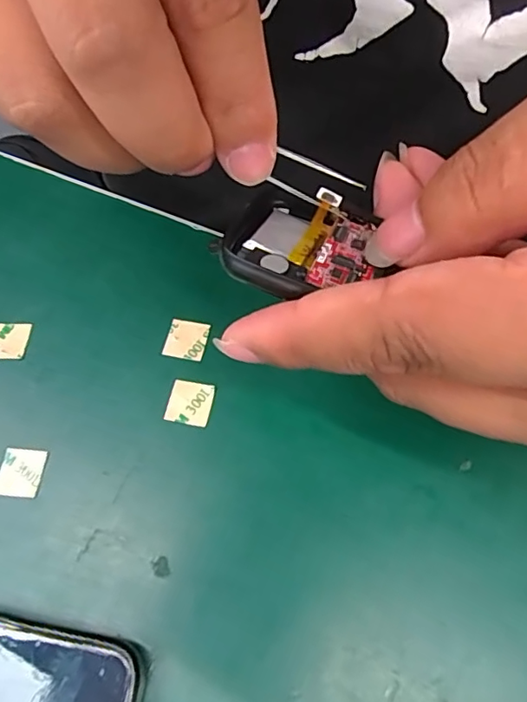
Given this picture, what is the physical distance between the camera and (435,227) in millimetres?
122

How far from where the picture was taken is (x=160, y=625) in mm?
179

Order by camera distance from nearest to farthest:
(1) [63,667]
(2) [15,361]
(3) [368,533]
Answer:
(1) [63,667], (3) [368,533], (2) [15,361]

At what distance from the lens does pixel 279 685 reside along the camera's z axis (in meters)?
0.172

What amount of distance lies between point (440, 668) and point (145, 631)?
85 millimetres

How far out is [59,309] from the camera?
8.71 inches

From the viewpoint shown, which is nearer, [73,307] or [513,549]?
[513,549]

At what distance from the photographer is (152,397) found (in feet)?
0.675

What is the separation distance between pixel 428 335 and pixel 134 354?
136mm

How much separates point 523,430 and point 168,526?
118 millimetres

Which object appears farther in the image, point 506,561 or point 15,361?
point 15,361

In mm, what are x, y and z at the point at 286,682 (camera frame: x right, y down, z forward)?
(6, 91, 172)

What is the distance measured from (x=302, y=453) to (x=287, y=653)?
5.7 cm

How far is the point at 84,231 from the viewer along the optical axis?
23.7 cm

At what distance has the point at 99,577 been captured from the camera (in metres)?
0.184

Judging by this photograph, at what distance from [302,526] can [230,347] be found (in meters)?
0.081

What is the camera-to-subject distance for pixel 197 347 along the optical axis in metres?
0.213

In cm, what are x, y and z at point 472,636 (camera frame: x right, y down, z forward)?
(5.9, 7.9, 17.2)

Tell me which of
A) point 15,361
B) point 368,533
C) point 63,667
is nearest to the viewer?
point 63,667

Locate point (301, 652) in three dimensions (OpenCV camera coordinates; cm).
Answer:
(1.1, 8.5, 17.5)

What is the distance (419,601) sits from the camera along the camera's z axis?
6.96 inches

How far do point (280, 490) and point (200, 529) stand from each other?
2.9cm

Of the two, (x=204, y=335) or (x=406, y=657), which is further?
(x=204, y=335)
